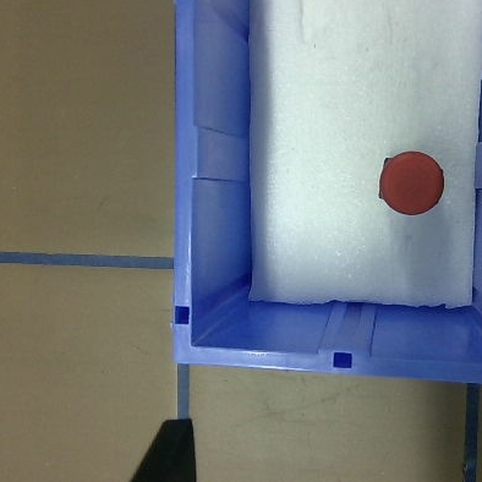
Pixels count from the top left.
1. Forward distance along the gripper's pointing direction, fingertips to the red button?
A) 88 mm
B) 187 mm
B
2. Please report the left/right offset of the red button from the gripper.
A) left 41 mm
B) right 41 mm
B
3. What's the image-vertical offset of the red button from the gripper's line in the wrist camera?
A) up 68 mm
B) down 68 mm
A
